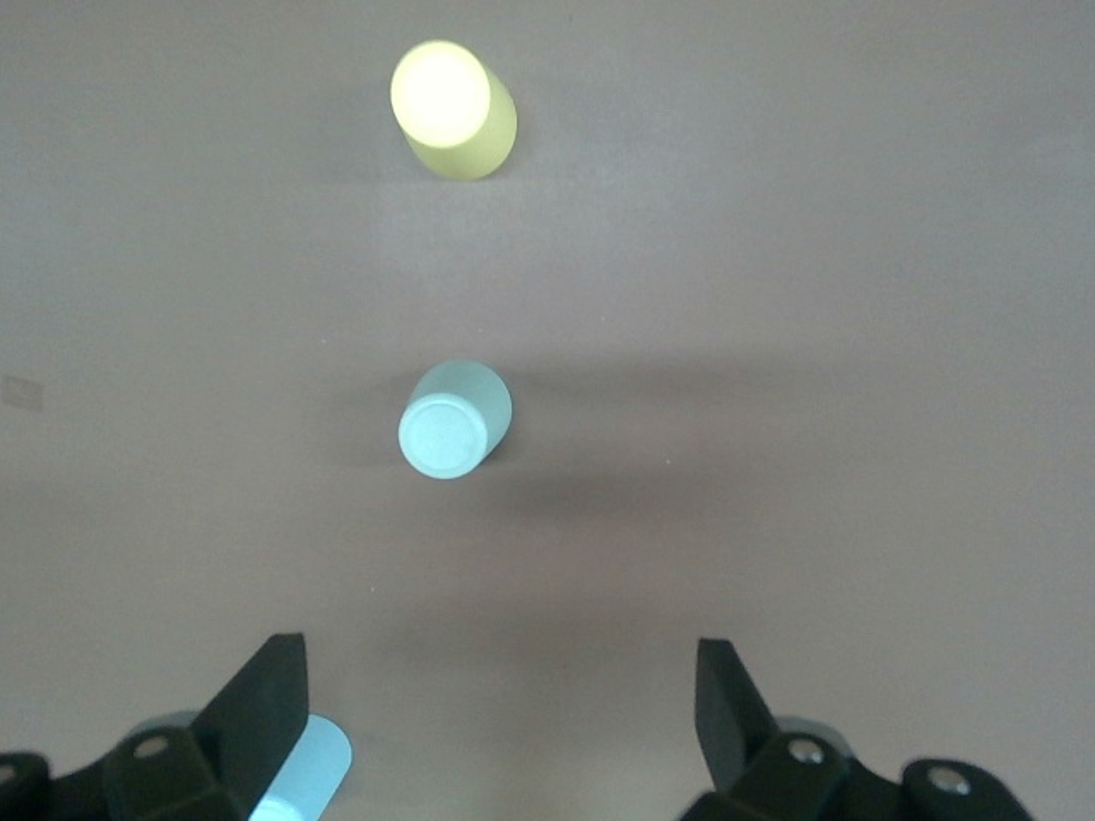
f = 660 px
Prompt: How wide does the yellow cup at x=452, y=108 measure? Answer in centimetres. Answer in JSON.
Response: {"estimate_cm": 6.3}

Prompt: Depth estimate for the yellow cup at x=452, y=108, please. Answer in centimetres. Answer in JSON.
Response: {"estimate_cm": 36.9}

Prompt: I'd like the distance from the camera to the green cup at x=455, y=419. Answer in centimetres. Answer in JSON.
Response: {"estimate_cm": 40.9}

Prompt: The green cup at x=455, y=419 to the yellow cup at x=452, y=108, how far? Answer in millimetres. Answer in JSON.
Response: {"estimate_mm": 179}

